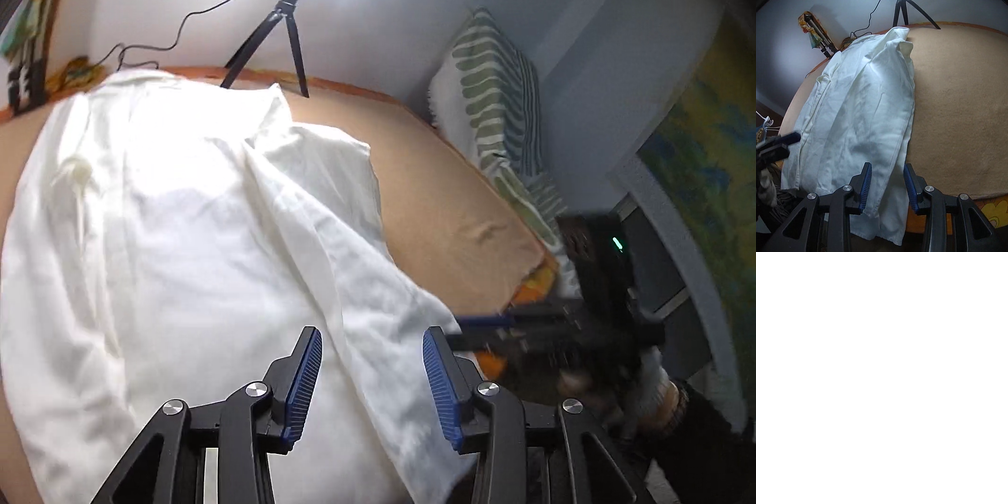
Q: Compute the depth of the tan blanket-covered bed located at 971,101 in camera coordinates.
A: 0.142 m
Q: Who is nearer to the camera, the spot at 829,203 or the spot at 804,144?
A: the spot at 829,203
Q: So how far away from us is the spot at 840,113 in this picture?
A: 0.214 m
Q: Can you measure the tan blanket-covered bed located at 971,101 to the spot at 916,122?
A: 0.096 m
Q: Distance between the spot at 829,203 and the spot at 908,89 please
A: 0.165 m
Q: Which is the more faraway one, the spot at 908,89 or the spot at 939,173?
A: the spot at 908,89
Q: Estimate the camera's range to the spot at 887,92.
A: 0.177 m
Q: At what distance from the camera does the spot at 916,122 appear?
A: 0.162 m
